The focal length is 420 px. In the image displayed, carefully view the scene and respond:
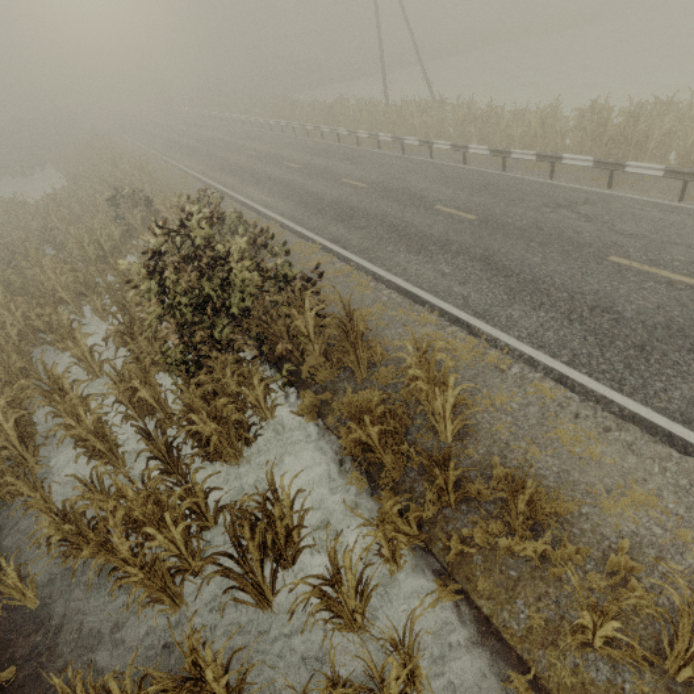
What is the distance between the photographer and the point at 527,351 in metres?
7.85

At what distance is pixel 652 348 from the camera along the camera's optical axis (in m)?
7.15

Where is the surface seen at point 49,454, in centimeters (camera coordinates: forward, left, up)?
(915, 624, -223)

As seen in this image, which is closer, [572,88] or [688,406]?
[688,406]

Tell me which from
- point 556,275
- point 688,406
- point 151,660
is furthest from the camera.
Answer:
point 556,275

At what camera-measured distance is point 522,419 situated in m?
6.90

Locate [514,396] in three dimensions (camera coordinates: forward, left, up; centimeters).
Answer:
(731, -294, -85)

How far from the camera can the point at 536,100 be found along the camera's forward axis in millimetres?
25814

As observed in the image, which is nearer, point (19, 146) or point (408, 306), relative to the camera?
point (408, 306)

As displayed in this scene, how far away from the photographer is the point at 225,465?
317 inches

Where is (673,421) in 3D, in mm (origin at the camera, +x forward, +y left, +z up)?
(6117, -4835, -1087)

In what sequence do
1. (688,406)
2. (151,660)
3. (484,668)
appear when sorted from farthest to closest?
1. (688,406)
2. (151,660)
3. (484,668)

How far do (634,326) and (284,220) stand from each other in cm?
1206

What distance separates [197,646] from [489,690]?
3.17m

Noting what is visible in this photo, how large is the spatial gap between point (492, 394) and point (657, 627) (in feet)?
12.1

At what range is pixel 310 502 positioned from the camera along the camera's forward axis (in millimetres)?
7080

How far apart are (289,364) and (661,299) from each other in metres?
7.46

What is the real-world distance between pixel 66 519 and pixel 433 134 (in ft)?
70.3

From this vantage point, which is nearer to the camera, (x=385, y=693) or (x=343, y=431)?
(x=385, y=693)

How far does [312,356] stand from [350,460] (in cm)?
223

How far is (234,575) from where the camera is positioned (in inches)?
200
